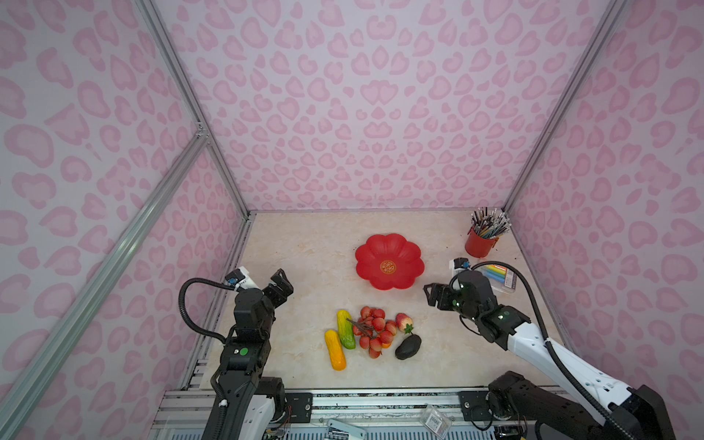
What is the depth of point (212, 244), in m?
1.04
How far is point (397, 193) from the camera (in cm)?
121.1
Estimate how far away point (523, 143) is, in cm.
102.5
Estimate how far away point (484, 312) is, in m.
0.62
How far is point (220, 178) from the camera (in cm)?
108.5
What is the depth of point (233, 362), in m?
0.53
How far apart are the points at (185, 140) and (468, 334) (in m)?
1.10
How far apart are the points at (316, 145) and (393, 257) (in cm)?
51.9
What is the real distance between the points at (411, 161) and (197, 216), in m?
0.81
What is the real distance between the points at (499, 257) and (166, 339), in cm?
115.7
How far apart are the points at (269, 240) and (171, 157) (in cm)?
45.0
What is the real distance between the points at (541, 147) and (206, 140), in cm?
118.3
